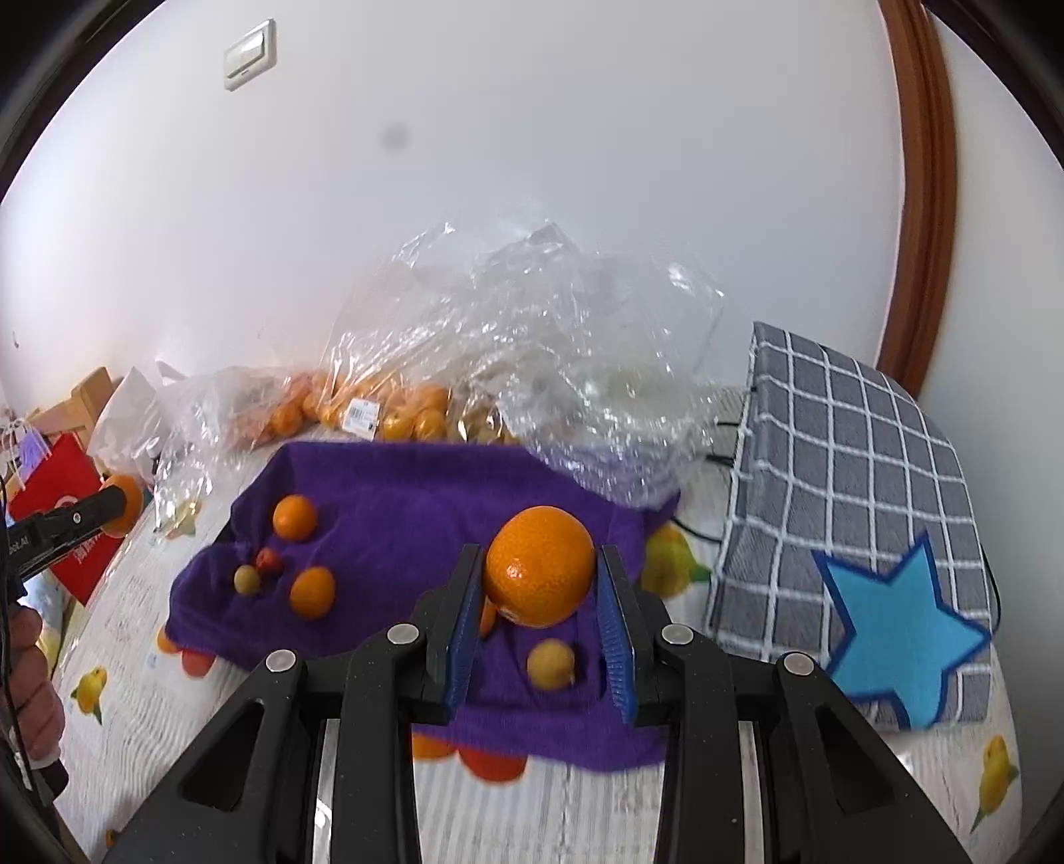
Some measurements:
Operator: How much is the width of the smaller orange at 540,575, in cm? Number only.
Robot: 3.1
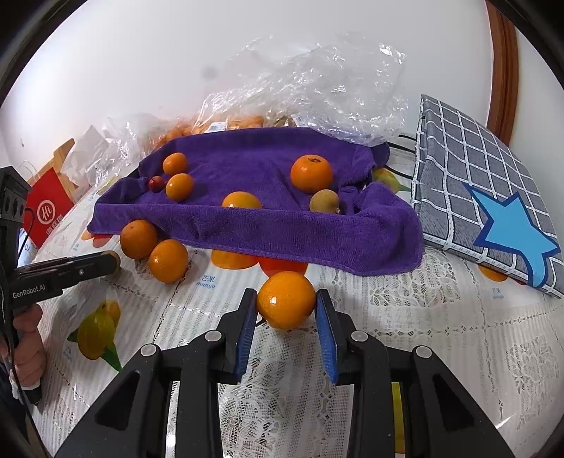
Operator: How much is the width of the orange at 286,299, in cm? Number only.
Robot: 3.1
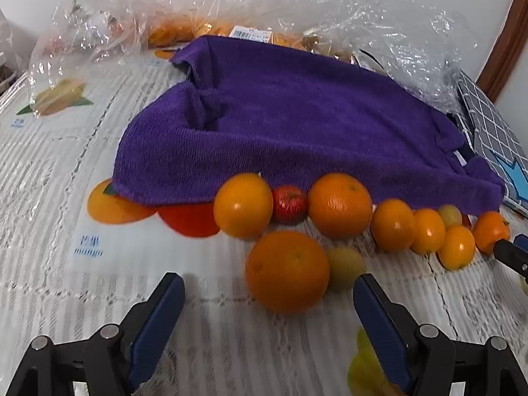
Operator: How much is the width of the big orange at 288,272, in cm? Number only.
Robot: 3.9
